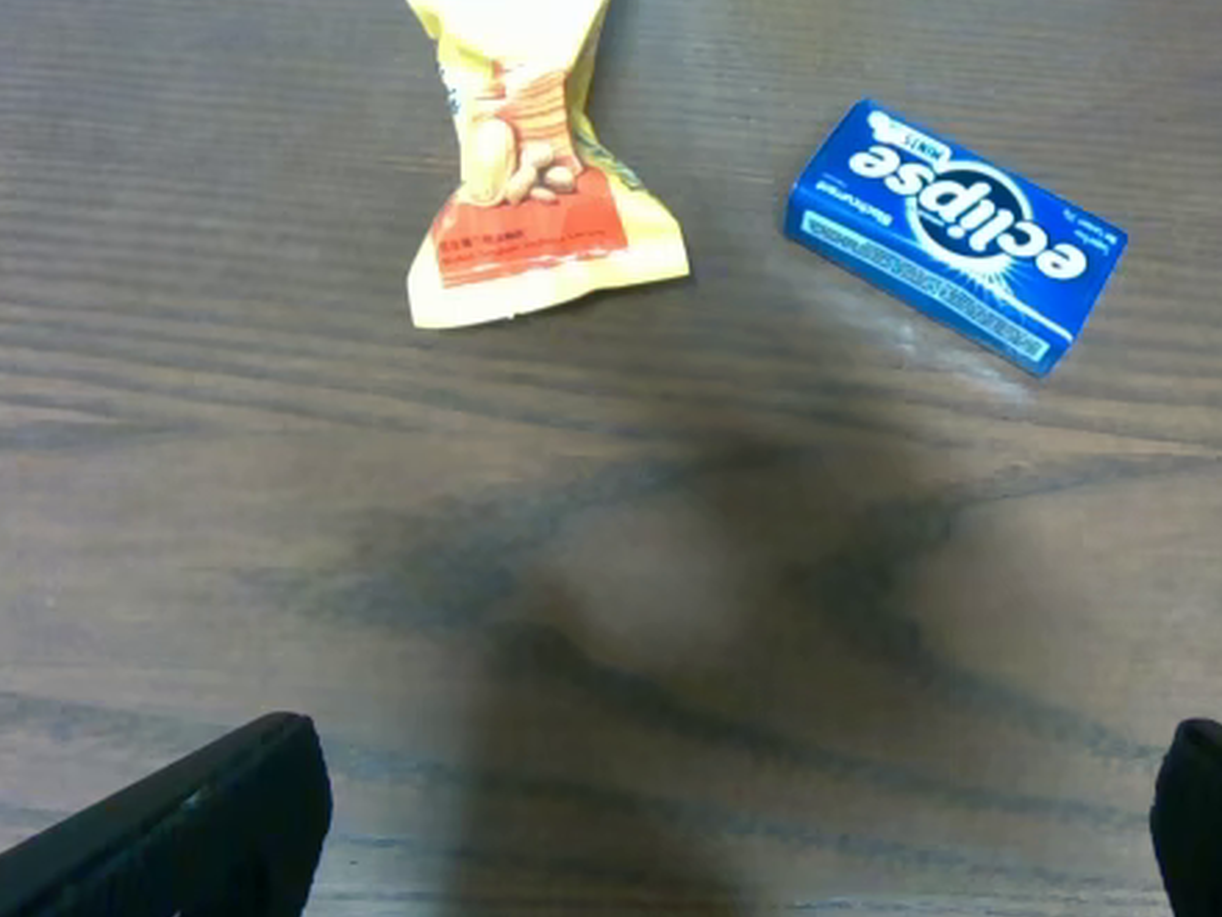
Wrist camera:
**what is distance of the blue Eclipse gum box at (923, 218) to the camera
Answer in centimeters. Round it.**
Estimated at 22 centimeters.

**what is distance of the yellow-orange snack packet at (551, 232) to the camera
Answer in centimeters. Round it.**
Estimated at 21 centimeters.

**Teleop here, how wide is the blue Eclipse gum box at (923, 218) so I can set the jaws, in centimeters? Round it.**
It measures about 4 centimeters.

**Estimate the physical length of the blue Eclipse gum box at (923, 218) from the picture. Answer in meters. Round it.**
close to 0.07 meters

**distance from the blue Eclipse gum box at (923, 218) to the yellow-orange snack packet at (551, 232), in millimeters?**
They're about 88 millimeters apart.

